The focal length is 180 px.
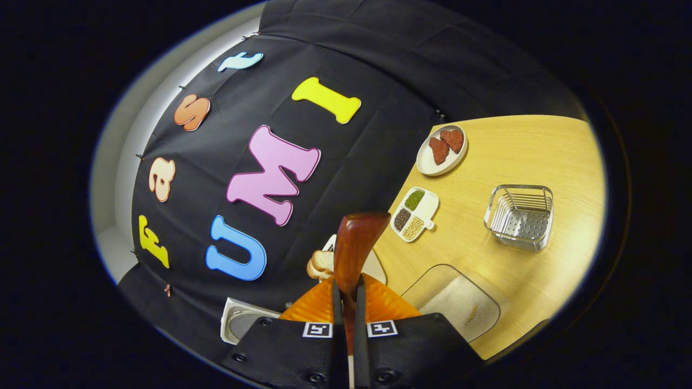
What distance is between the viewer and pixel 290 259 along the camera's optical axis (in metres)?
0.707

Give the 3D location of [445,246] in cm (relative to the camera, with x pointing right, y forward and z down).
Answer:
(21.1, 31.1, 11.5)

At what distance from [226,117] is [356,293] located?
2.698ft

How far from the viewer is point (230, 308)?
31.2 cm

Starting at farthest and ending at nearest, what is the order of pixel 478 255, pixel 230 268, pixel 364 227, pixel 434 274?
pixel 230 268, pixel 434 274, pixel 478 255, pixel 364 227

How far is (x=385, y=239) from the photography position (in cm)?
53.8

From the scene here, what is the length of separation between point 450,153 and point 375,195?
36.8cm

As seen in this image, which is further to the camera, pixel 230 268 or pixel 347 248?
pixel 230 268

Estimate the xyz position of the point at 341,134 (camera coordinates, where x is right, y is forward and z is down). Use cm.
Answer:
(-1.7, 63.9, -28.0)

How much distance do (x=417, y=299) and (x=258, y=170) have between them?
2.292ft

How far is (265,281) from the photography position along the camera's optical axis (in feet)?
2.300

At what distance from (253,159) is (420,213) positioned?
2.057 ft

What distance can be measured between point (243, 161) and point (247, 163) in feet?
0.080

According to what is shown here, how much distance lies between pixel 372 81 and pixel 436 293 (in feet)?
2.882

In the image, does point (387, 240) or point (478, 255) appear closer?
point (478, 255)

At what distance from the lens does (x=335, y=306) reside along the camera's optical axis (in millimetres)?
86

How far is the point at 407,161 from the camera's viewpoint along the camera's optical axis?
27.66 inches

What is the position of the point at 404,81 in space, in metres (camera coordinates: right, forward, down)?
(0.277, 0.609, -0.619)

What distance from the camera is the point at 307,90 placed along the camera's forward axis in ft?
1.888

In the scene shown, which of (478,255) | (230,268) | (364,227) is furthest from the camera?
(230,268)

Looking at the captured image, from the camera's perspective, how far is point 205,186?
0.583 m

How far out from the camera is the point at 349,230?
0.325 feet
